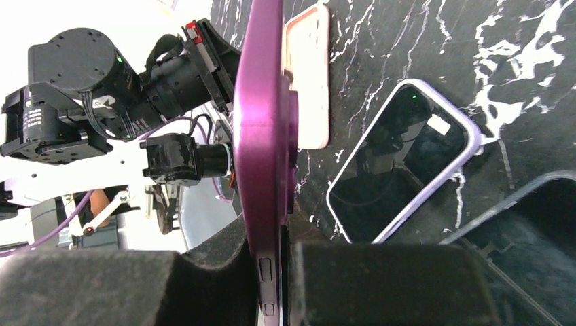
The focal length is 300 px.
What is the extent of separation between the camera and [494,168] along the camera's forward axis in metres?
0.183

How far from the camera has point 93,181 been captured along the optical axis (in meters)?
0.442

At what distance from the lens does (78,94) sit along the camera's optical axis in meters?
0.231

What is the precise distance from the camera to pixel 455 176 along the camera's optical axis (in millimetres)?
204

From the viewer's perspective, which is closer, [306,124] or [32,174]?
[306,124]

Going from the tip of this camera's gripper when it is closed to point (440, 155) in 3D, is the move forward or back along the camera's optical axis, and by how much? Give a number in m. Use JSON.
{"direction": "forward", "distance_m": 0.051}

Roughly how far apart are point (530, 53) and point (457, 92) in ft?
0.142

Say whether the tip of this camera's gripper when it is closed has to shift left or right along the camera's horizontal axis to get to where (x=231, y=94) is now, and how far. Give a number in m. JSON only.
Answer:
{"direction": "left", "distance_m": 0.053}

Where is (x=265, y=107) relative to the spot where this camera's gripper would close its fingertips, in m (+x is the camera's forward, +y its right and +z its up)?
(-0.101, 0.004, 0.027)

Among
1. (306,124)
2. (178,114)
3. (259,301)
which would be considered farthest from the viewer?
(306,124)

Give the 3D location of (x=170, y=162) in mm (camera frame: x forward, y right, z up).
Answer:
(469, -188, 5)

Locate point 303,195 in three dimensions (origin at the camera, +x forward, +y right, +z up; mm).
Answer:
(365, 19, -36)

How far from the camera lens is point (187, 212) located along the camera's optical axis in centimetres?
92.9

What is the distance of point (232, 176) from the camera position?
21.28 inches

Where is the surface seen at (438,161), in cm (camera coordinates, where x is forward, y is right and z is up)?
(20.2, 10.3, 0.3)

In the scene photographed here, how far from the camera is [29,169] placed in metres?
0.413

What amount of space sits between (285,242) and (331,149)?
0.240 m

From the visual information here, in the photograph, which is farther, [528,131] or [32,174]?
[32,174]

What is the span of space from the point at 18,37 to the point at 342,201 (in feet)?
2.211

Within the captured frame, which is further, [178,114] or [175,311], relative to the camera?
[178,114]

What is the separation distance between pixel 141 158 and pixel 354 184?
0.350 m

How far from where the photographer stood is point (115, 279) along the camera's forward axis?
0.104 feet

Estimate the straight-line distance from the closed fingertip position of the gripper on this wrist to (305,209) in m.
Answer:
0.219

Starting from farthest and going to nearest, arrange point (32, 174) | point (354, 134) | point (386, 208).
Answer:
1. point (32, 174)
2. point (354, 134)
3. point (386, 208)

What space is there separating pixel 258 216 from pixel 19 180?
20.08 inches

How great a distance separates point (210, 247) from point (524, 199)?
0.174m

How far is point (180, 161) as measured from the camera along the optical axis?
1.548ft
